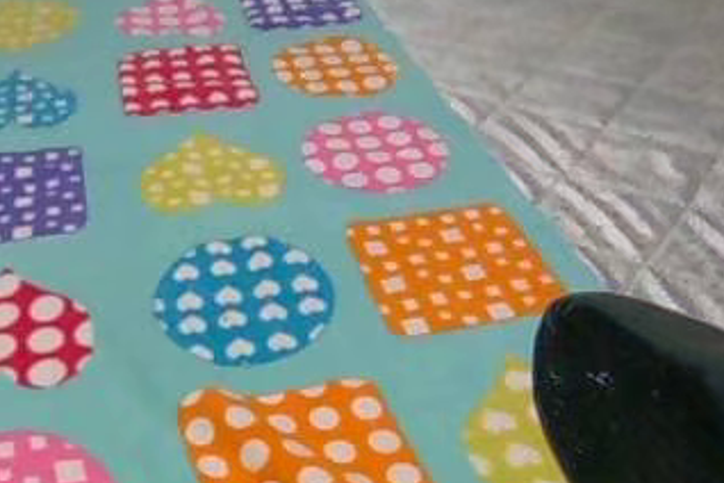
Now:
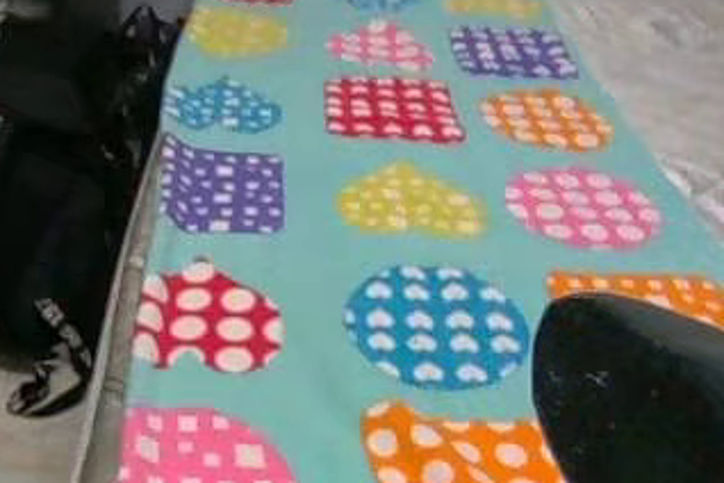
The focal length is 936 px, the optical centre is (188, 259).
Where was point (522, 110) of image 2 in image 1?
[312, 61]
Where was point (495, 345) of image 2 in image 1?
[302, 308]
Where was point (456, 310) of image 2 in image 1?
[263, 280]
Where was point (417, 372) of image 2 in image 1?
[229, 350]
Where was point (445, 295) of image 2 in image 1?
[251, 265]
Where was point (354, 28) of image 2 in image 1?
[143, 0]
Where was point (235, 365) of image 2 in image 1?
[49, 378]
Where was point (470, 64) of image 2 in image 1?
[259, 21]
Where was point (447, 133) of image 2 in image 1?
[241, 96]
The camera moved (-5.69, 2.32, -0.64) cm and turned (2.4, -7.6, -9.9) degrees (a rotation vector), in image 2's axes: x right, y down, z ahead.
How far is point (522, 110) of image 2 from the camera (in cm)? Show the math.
Same point in image 1: (312, 61)
Lens distortion: small
With the camera's turn undone = (312, 61) rotated by (-2.4, 7.6, 9.9) degrees = (469, 132)
Shift in x = 469 - 522 = -53 px
Pixels from centre = 469 - 188 = 281 px
Depth = (focal length × move right - pixels from centre × move ahead) / shift = (936 × (-5.69) - 281 × (-0.64)) / (-53) = (-5325.84 - (-179.84)) / (-53) = -5146 / (-53) = 97.1 cm
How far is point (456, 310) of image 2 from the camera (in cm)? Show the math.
Same point in image 1: (263, 280)
Lens distortion: small
With the camera's turn undone = (263, 280) rotated by (-2.4, 7.6, 9.9) degrees = (381, 344)
Shift in x = 381 - 456 = -75 px
Pixels from centre = 381 - 188 = 193 px
Depth = (focal length × move right - pixels from centre × move ahead) / shift = (936 × (-5.69) - 193 × (-0.64)) / (-75) = (-5325.84 - (-123.52)) / (-75) = -5202.32 / (-75) = 69.4 cm
